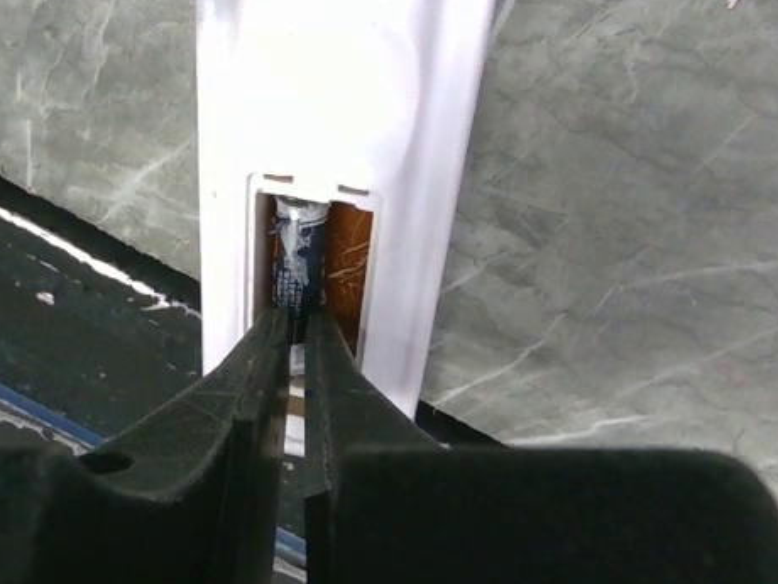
From the tips of the fingers, how far forward along the approach axis is the dark battery at pixel 298,229? A rough figure will do. Around 8 millimeters forward.
